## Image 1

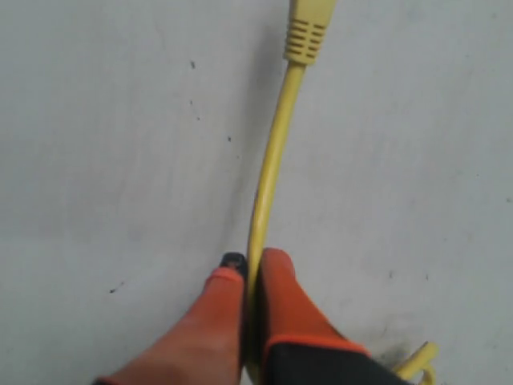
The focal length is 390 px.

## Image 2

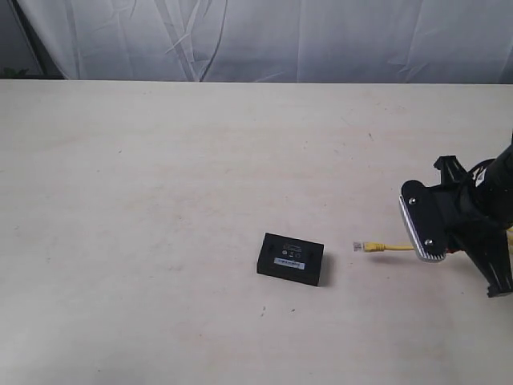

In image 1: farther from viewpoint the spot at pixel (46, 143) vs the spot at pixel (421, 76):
the spot at pixel (421, 76)
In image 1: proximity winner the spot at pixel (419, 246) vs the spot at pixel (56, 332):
the spot at pixel (56, 332)
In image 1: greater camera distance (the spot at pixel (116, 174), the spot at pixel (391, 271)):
the spot at pixel (391, 271)
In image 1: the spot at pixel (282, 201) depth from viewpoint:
16.6 centimetres
